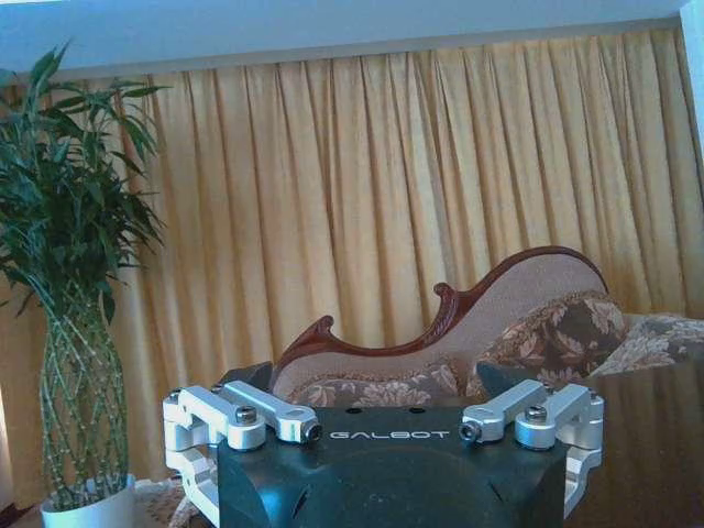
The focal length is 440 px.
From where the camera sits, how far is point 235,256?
246.9 centimetres

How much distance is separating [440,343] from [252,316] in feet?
3.587

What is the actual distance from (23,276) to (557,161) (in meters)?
2.832

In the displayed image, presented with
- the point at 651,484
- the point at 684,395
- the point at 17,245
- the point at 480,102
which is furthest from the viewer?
the point at 480,102

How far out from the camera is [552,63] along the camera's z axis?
105.74 inches

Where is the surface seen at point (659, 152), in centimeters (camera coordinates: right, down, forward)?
(192.3, -74.4, 271.0)

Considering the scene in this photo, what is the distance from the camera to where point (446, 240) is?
2.553 meters

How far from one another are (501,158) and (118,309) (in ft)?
7.833

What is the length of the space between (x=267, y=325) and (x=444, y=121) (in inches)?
63.14

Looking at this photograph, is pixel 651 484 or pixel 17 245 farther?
pixel 17 245

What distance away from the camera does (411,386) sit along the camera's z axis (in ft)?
5.751

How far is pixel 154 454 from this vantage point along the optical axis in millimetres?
2379

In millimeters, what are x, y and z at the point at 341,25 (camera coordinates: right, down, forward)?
(-63, -1187, 2089)

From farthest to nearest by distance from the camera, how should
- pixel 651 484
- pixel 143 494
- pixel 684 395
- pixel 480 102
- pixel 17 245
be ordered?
1. pixel 480 102
2. pixel 143 494
3. pixel 17 245
4. pixel 684 395
5. pixel 651 484

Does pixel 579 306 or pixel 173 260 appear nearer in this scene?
pixel 579 306

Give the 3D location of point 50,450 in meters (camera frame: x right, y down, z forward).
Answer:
(-1.192, 0.706, 1.682)

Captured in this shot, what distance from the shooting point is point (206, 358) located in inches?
96.49

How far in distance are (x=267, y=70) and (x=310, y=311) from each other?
1.425 meters

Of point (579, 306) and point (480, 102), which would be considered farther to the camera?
point (480, 102)

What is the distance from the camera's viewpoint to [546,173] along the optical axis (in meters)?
2.659

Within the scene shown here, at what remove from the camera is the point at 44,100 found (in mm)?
2198

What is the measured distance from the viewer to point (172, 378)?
7.814 feet

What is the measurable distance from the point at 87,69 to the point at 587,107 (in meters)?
2.900
